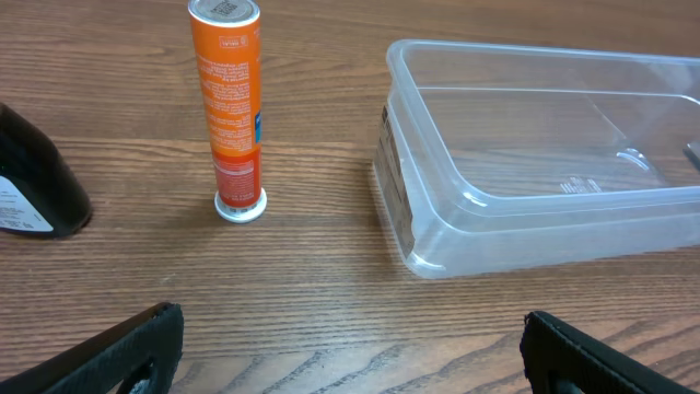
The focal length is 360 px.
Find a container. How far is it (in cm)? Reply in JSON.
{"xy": [538, 170], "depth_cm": 32.3}
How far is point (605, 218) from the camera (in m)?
0.198
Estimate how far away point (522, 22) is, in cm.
51.8
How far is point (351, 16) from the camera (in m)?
0.434
